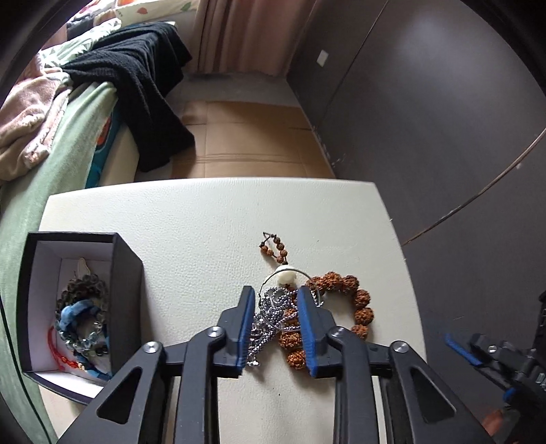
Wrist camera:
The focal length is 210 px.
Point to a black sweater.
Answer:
(143, 85)
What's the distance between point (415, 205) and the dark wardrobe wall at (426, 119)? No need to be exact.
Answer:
267 mm.
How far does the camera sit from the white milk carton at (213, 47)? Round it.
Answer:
White milk carton not visible.
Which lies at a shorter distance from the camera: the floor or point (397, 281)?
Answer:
Point (397, 281).
